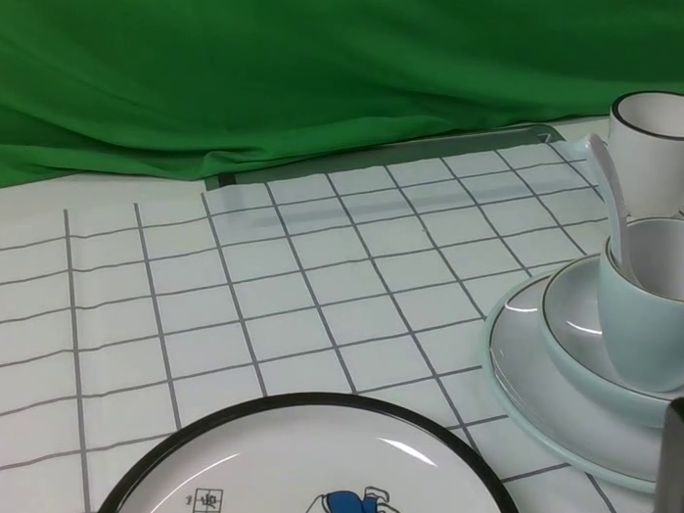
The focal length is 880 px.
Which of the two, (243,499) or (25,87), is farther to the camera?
(25,87)

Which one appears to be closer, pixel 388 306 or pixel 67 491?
pixel 67 491

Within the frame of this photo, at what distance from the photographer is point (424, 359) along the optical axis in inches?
20.04

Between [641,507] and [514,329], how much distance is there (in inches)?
4.83

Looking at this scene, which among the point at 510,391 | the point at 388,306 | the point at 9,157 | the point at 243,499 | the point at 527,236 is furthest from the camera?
the point at 9,157

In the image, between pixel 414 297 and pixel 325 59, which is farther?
pixel 325 59

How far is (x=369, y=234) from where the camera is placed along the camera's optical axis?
613mm

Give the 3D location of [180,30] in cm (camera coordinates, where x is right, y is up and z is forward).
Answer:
(-11.6, 16.4, 64.5)

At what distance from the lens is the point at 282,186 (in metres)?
0.665

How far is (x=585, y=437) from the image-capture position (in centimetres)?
44.6

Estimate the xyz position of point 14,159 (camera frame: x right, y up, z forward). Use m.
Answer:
(-0.238, 0.071, 0.660)

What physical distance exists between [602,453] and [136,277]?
0.305 metres

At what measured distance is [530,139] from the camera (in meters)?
0.731

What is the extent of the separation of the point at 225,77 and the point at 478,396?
1.072 ft

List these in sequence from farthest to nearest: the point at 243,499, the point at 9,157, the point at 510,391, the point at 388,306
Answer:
the point at 9,157 > the point at 388,306 > the point at 510,391 > the point at 243,499

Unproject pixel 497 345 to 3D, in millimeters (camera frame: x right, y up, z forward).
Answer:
(87, -50, 493)

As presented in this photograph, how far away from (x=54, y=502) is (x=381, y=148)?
0.388m

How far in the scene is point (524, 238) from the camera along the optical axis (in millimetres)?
611

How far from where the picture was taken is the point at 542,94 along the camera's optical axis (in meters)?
0.742

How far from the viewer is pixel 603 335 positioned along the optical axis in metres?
0.471

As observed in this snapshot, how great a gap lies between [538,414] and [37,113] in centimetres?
42.1

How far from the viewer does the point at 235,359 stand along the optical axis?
0.508m

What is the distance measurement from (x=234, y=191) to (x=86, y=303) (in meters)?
0.152
